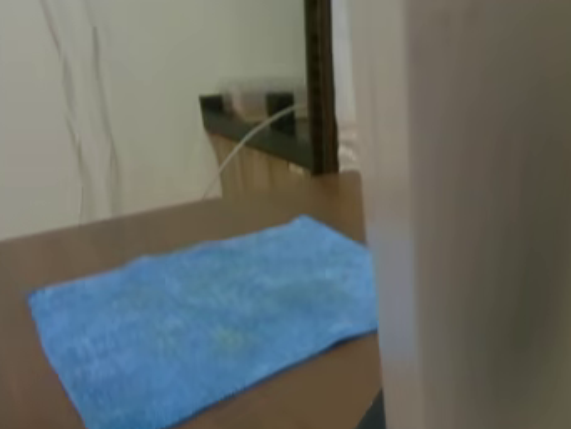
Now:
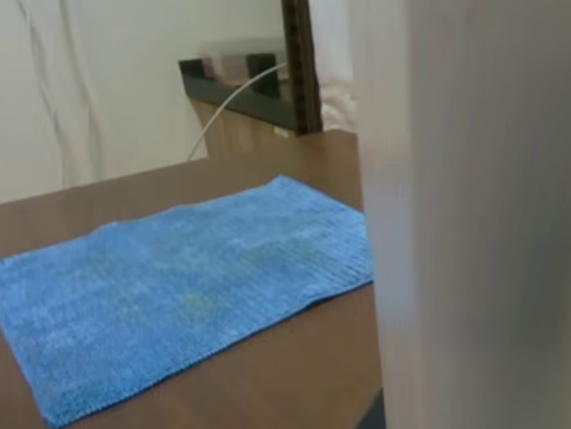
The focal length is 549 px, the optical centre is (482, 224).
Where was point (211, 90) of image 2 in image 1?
[229, 126]
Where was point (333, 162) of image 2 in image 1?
[349, 203]
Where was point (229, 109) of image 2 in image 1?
[247, 146]
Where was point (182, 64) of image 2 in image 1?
[203, 99]
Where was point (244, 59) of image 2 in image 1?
[264, 97]
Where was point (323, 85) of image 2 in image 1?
[341, 129]
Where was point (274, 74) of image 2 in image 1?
[292, 112]
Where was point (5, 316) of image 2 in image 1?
[50, 344]
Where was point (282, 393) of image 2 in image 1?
[313, 426]
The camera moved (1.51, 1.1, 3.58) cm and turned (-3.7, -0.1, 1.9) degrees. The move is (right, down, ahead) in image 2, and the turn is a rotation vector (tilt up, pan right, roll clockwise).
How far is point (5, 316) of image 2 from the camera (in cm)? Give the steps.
Same point in image 1: (50, 344)
Lens distortion: small
Without the rotation = (50, 344) rotated by (3.7, 0.1, -1.9) degrees = (61, 321)
Parallax in x = 61 - 5 = 56 px
Pixels from centre = 61 - 482 = -421 px
Depth = (focal length × move right - pixels from centre × move ahead) / parallax = (549 × 1.51 - (-421) × 3.58) / 56 = (828.99 - (-1507.18)) / 56 = 2336.17 / 56 = 41.7 cm
